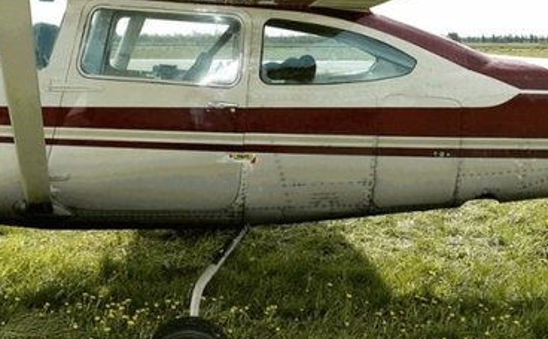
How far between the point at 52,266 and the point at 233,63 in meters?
2.21

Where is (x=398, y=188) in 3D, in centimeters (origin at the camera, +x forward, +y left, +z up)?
(411, -68, -10)

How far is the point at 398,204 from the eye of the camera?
13.7 ft

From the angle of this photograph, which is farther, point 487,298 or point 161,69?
point 487,298

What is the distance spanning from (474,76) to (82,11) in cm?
220

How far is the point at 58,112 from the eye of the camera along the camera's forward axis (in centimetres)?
369

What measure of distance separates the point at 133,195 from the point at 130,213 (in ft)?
0.42

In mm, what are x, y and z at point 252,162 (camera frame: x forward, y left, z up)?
(3893, 121, 39)

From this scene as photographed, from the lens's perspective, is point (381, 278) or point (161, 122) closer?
point (161, 122)

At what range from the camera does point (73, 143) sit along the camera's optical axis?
3.72 metres

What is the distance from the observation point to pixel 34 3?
3776 mm

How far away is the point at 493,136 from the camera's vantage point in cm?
414

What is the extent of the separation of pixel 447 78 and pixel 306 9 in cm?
88

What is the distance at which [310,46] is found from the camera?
4.01m

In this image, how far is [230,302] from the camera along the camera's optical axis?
457cm

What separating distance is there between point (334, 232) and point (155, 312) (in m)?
2.39

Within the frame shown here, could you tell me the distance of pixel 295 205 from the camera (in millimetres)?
4050

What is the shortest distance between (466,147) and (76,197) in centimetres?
216

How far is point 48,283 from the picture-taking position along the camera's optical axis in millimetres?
4749

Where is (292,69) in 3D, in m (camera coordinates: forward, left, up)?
(3.96, -0.10, 0.55)

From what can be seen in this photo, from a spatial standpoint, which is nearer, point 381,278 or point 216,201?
point 216,201
